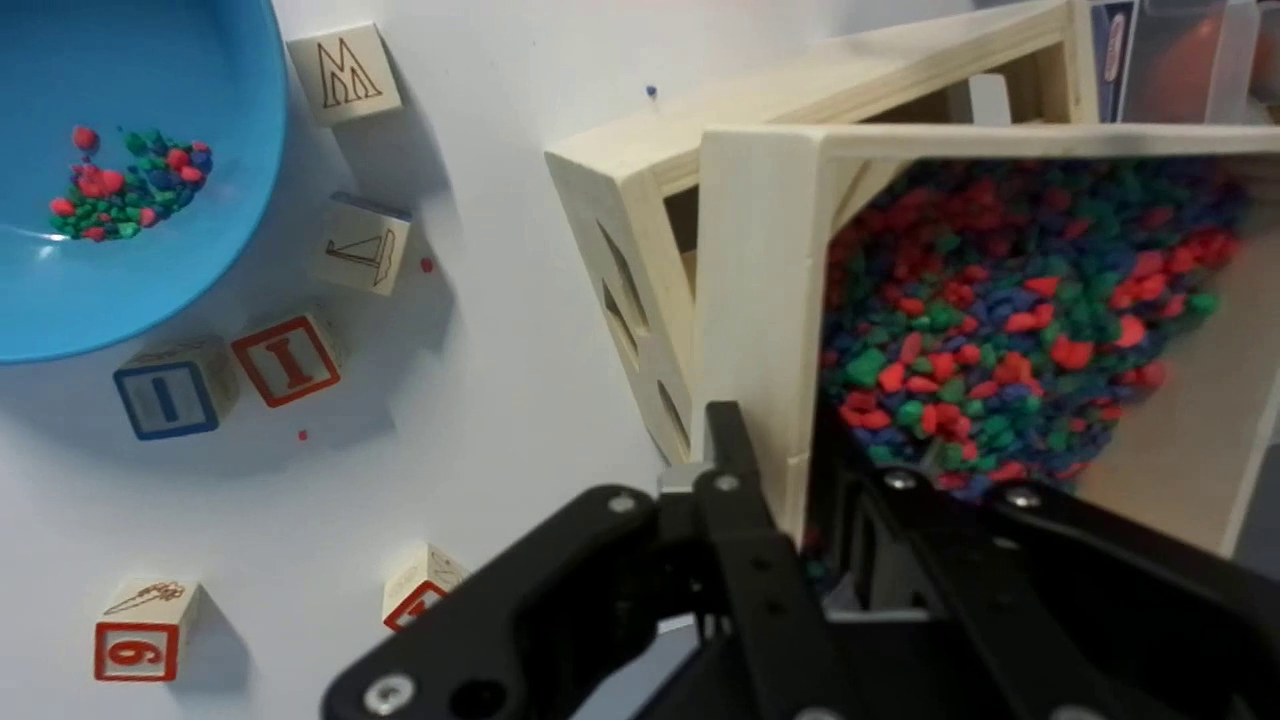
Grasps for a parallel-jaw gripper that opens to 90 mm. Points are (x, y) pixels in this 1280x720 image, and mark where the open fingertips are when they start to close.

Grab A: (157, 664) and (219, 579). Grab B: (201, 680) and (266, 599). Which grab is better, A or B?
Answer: A

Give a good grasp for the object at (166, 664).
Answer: [[88, 614], [225, 616]]

